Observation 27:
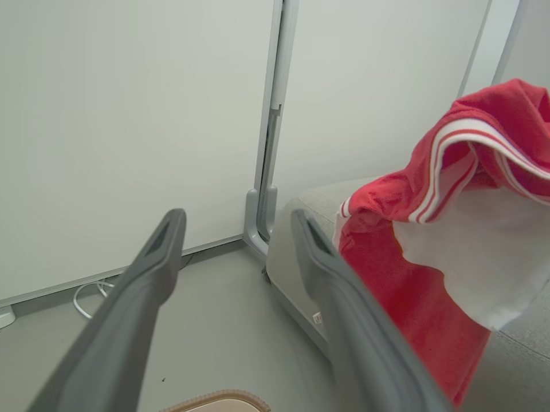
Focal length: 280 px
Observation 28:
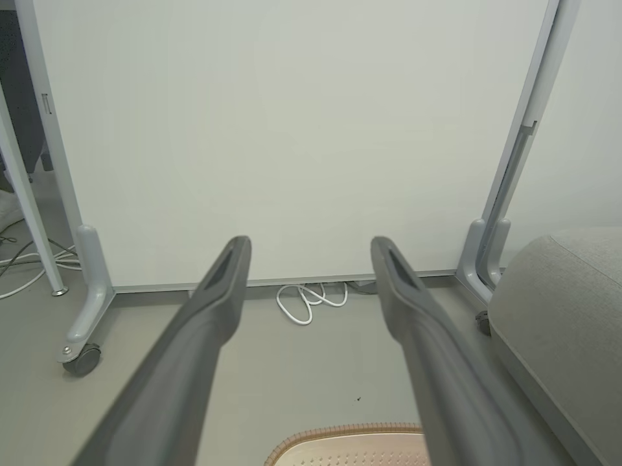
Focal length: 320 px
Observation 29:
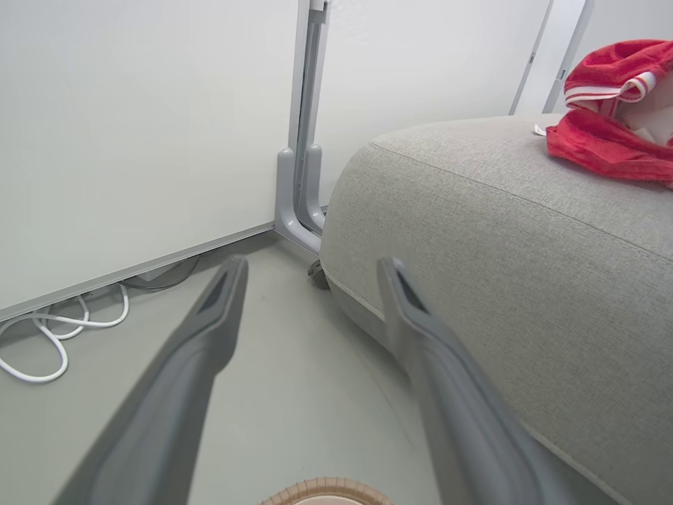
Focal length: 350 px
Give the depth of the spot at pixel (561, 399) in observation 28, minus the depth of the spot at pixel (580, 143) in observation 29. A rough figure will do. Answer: 13 cm
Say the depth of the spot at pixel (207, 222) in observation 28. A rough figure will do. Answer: 72 cm
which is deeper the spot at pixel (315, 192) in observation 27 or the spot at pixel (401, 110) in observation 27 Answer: the spot at pixel (401, 110) in observation 27
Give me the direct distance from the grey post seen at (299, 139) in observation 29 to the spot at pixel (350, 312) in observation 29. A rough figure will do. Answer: 38 cm
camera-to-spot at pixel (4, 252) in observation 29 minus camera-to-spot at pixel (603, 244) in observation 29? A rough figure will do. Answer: 13 cm
